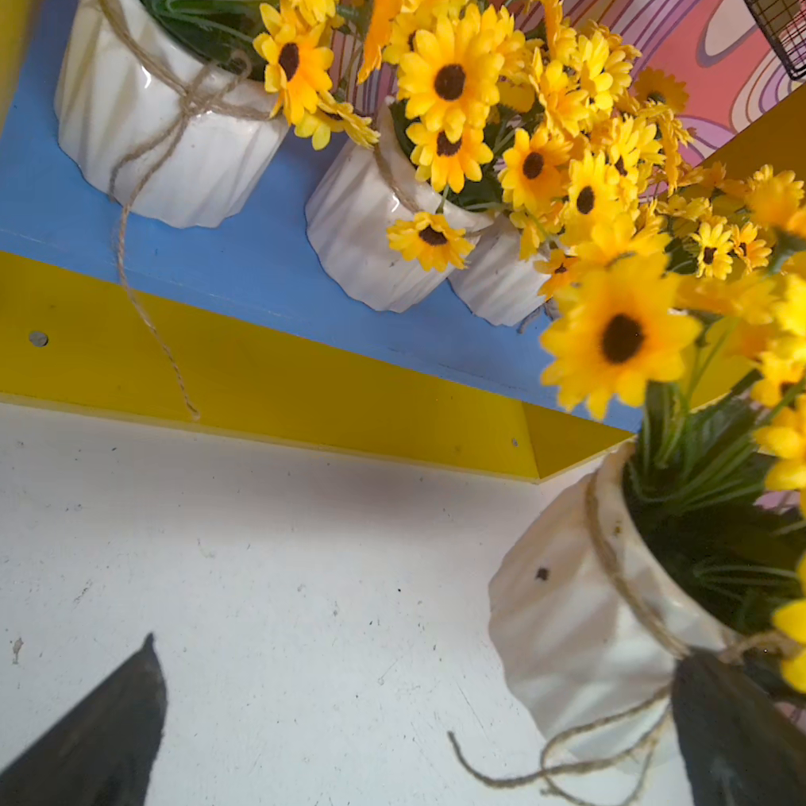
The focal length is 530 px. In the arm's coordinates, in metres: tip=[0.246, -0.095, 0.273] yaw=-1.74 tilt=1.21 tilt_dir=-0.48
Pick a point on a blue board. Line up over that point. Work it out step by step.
Blue board: pixel (246, 272)
Spot straight below the gripper: (77, 754)
Offset right in the picture ≈ -0.016 m, after correcting for the viewing angle (in raw pixels, the point is right of the landing spot)
Offset up in the picture ≈ 0.184 m
Picture right, in the arm's axes = (cos(yaw), sin(yaw)) = (cos(-1.74), sin(-1.74)) = (-0.168, -0.986)
Picture up, in the arm's axes = (-sin(yaw), cos(yaw)) = (0.986, -0.168)
Move = offset right × picture right + offset up × picture up = -0.016 × (-0.168, -0.986) + 0.184 × (0.986, -0.168) = (0.184, -0.015) m
New position = tip + move = (0.246, -0.095) + (0.184, -0.015) = (0.430, -0.110) m
Distance to move = √(0.184² + (-0.015)²) = 0.185 m
Lined up already (within 0.02 m)? 0.185 ≥ 0.02, so no
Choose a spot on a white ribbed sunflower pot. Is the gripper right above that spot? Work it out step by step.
White ribbed sunflower pot: pixel (352, 206)
Spot straight below the gripper: (77, 754)
Offset right in the picture ≈ 0.016 m
Offset up in the picture ≈ 0.216 m
Picture right, in the arm's axes = (cos(yaw), sin(yaw)) = (cos(-1.74), sin(-1.74)) = (-0.168, -0.986)
Picture up, in the arm's axes = (-sin(yaw), cos(yaw)) = (0.986, -0.168)
Move = offset right × picture right + offset up × picture up = 0.016 × (-0.168, -0.986) + 0.216 × (0.986, -0.168) = (0.210, -0.052) m
New position = tip + move = (0.246, -0.095) + (0.210, -0.052) = (0.456, -0.147) m
Distance to move = √(0.210² + (-0.052)²) = 0.216 m
Lined up (within 0.02 m)? 0.216 ≥ 0.02, so no
